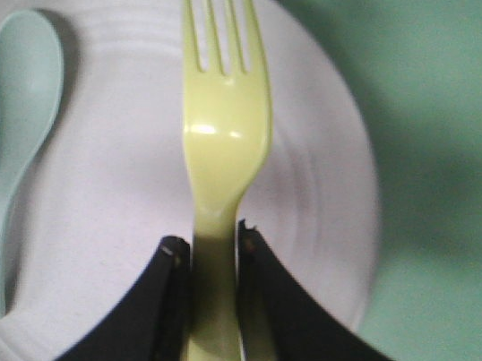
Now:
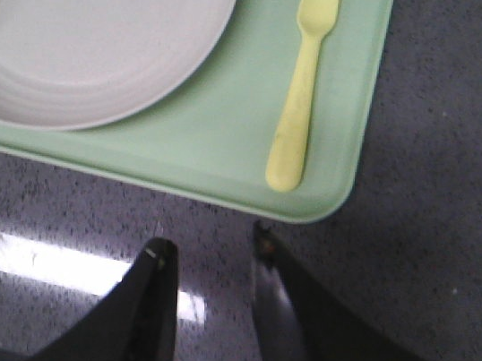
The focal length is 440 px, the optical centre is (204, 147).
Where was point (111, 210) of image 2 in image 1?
out of view
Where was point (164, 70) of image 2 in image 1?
hidden
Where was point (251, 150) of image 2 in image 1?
out of view
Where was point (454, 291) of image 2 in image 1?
out of view
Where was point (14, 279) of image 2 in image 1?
out of view
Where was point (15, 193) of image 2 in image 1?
out of view
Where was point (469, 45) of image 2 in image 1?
out of view
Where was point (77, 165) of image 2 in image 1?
out of view
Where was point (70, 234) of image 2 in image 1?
out of view
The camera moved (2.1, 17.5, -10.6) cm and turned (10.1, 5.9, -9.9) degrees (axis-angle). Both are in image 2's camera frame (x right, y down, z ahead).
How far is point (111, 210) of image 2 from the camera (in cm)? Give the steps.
Same point in image 1: out of view, so can't triangulate
Depth ~ 28.5 cm
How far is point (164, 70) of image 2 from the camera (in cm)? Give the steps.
Same point in image 1: hidden, so can't triangulate
Depth ~ 28.4 cm
